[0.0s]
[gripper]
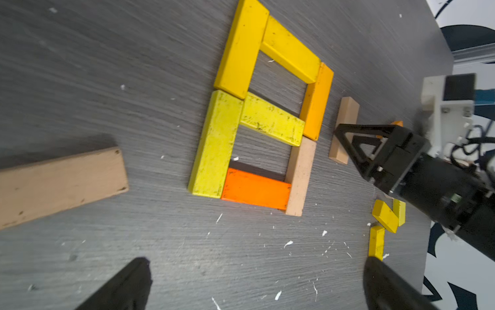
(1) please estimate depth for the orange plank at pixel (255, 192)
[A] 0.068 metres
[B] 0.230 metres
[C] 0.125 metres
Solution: B
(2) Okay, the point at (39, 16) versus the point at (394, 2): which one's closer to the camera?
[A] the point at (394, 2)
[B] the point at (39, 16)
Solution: B
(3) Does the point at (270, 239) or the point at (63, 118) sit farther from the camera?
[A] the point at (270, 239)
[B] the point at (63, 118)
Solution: A
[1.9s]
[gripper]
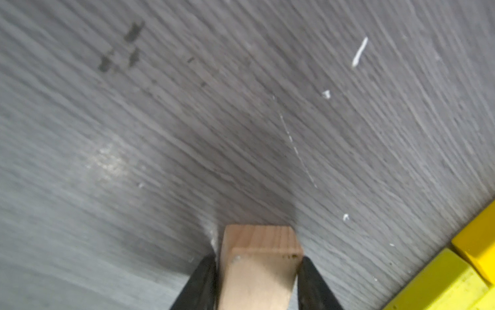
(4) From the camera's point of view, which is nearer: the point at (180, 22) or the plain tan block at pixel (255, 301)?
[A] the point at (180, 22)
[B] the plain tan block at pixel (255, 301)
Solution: A
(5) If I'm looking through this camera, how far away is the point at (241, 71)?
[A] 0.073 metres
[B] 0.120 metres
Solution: A
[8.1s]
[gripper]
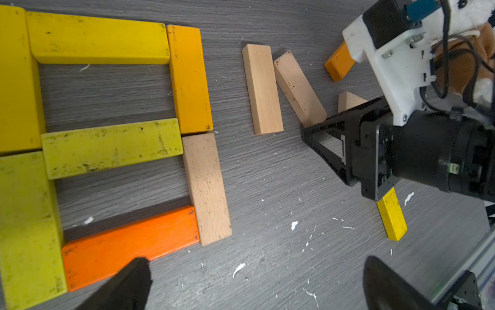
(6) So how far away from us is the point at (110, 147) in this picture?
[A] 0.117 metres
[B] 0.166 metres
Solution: B
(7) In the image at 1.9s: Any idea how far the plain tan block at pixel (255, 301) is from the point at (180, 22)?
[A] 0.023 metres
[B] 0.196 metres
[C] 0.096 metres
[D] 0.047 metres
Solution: C
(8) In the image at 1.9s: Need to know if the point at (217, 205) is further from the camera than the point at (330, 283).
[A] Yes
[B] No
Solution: B
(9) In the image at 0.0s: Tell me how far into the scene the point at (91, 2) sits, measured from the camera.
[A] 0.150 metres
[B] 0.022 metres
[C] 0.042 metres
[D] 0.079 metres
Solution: A
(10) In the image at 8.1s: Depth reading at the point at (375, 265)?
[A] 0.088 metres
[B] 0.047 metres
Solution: A
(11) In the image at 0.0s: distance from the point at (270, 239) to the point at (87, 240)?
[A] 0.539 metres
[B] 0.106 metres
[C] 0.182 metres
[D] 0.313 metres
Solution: C
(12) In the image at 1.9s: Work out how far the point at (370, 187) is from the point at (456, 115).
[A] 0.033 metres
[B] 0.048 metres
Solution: B
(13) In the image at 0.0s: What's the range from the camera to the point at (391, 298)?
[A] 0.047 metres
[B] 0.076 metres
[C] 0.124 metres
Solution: B
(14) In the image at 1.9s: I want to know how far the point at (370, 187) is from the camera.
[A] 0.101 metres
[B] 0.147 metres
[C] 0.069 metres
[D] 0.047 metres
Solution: A
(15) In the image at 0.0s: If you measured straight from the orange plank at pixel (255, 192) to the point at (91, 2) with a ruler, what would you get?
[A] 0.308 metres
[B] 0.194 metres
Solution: B
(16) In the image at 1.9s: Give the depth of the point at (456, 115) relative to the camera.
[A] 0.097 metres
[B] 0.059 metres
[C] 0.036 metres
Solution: A
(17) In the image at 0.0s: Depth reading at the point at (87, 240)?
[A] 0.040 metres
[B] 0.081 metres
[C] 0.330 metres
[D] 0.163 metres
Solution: D
